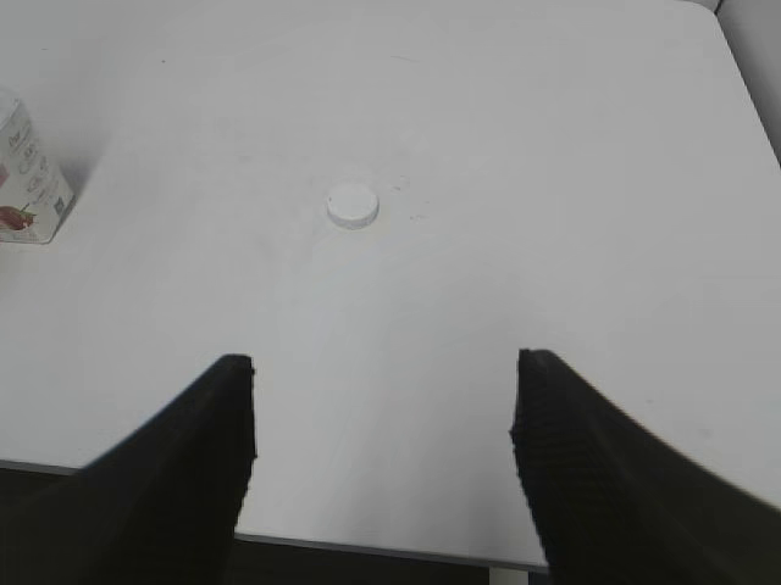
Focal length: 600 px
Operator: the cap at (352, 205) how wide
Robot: 41 mm.
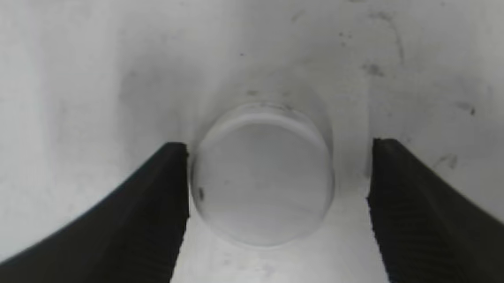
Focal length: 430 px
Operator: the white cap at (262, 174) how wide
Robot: 37 mm.
